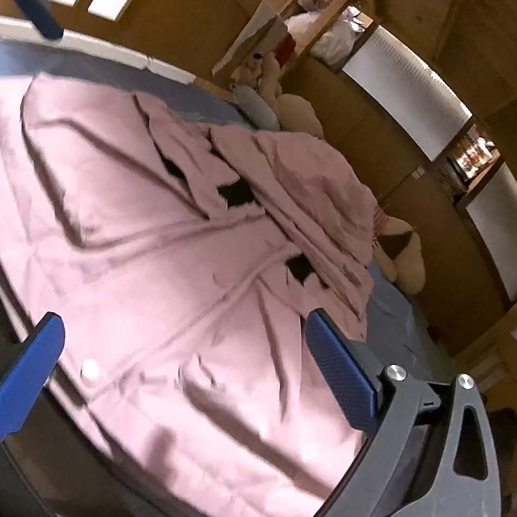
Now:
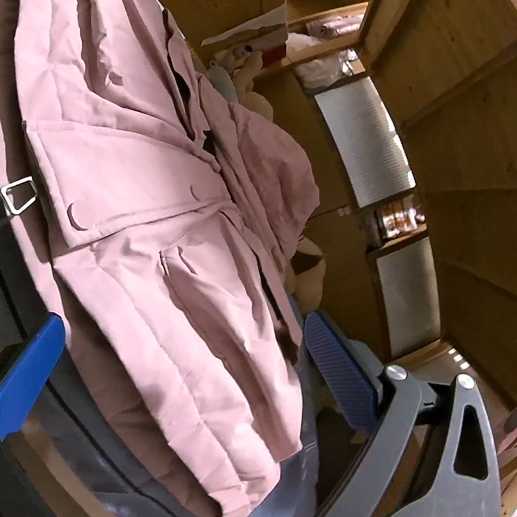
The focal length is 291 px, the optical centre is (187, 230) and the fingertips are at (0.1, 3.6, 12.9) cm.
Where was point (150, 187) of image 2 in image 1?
[159, 308]
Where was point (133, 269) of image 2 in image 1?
[152, 392]
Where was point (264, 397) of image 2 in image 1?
[296, 468]
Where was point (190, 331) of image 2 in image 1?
[209, 431]
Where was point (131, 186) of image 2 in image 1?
[136, 320]
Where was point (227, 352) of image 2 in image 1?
[250, 440]
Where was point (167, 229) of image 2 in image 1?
[184, 342]
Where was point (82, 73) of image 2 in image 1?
[62, 236]
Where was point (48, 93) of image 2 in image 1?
[38, 278]
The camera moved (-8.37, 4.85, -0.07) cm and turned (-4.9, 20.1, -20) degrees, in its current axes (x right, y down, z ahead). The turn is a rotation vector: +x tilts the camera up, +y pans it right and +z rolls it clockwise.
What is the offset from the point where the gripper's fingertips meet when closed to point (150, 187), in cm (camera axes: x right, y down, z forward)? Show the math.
Match in image 1: (159, 308)
Lens distortion: small
With the camera's turn undone = (159, 308) rotated by (4.9, -20.1, 20) degrees = (27, 255)
Disparity in x = 27 - 150 = -123 px
Pixels from centre = 27 - 187 = -160 px
Depth = (focal length × move right - pixels from centre × move ahead) / disparity = (291 × (-8.37) - (-160) × (-0.07)) / (-123) = (-2435.67 - 11.2) / (-123) = -2446.87 / (-123) = 19.9 cm
Right of the camera = (x - centre x) × depth / focal length = (150 - 187) × 19.9 / 291 = -2.5 cm
Down from the camera = (y - centre y) × depth / focal length = (187 - 230) × 19.9 / 291 = -2.9 cm
From the fingertips = (right, down, depth) - fingertips = (-2.5, -2.9, 19.9) - (0.1, 3.6, 12.9) = (-2.6, -6.5, 7.0) cm
Between the fingers? no
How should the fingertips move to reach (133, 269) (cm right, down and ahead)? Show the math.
Match in image 1: (152, 392)
Lens distortion: too large to triangulate
Depth ≈ 15.3 cm
Right of the camera = (x - centre x) × depth / focal length = (133 - 187) × 15.3 / 291 = -2.8 cm
Down from the camera = (y - centre y) × depth / focal length = (269 - 230) × 15.3 / 291 = 2.1 cm
From the fingertips = (right, down, depth) - fingertips = (-2.8, 2.1, 15.3) - (0.1, 3.6, 12.9) = (-2.9, -1.5, 2.4) cm
Between the fingers? no
